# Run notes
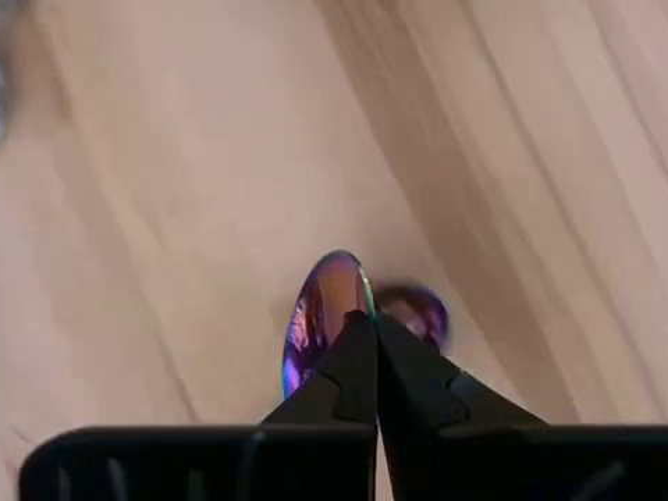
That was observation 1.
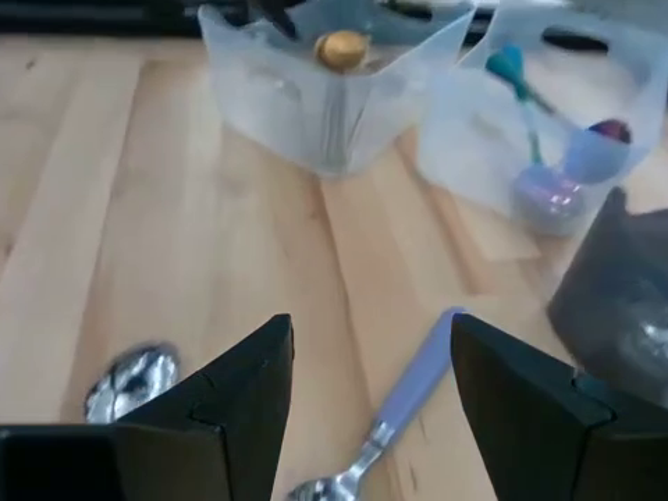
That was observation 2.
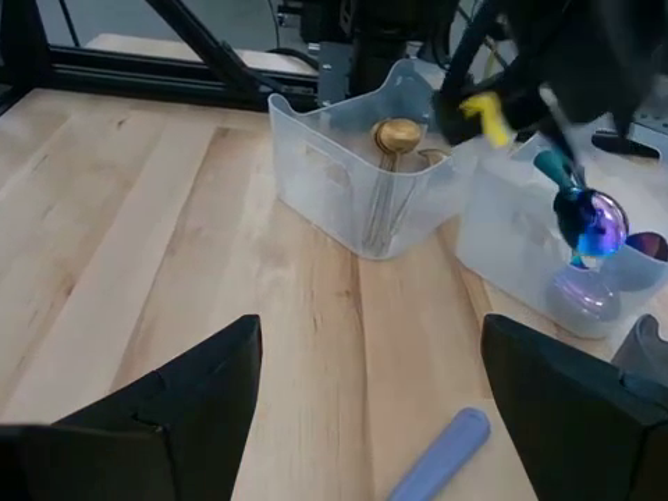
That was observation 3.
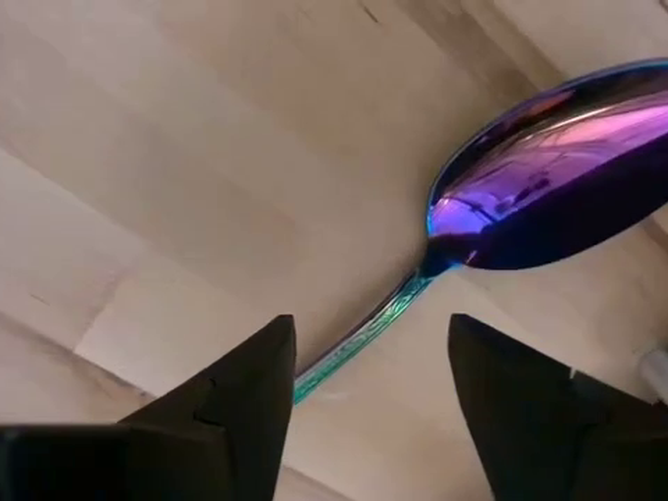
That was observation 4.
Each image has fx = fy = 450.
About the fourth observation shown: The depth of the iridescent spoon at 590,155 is 103 millimetres.
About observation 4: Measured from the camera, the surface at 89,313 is 131 millimetres away.
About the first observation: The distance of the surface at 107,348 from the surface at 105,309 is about 17 millimetres.
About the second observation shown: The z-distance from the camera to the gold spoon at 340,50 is 403 millimetres.
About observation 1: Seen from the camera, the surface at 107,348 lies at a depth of 190 millimetres.
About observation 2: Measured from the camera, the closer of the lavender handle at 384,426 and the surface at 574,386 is the surface at 574,386.
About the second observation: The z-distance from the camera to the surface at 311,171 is 326 millimetres.
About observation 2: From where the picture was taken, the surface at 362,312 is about 249 millimetres away.
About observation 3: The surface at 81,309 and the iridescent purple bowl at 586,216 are 305 millimetres apart.
